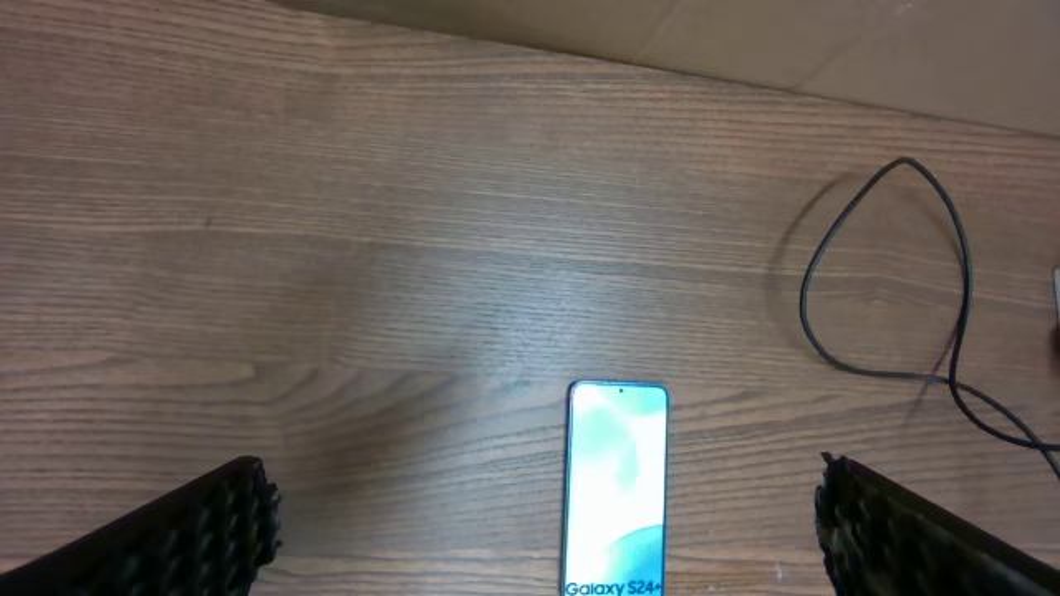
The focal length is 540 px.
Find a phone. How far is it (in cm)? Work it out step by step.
Location: (620, 411)
Edges: (567, 487), (665, 490)
Size in pixels = √((665 - 567)² + (490 - 487)²) = 98 px
Real size ≈ 7.3 cm
Depth = focal length × real size / size in pixels = 540 × 7.3 / 98 = 40.2 cm
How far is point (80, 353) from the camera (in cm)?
33.6
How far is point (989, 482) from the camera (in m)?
0.460
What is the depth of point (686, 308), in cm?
42.0
